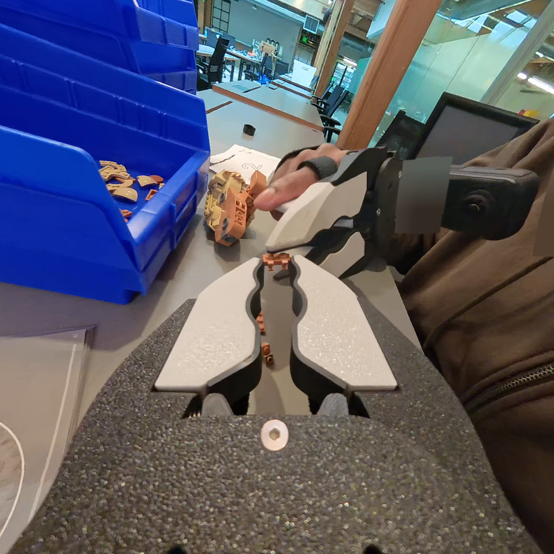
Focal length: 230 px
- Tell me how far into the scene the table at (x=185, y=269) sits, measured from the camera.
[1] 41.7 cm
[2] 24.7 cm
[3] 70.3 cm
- [2] 24.7 cm
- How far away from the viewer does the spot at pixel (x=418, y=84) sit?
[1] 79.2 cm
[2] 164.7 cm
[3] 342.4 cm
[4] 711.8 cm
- [3] 342.4 cm
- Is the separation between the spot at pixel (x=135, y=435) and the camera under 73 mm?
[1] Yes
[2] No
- [1] Yes
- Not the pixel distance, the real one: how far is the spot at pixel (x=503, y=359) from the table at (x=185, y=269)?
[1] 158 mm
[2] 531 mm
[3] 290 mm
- [3] 290 mm
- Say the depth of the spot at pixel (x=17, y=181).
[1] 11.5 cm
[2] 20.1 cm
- [1] 11.5 cm
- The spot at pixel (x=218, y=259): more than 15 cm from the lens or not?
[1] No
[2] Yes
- [2] Yes
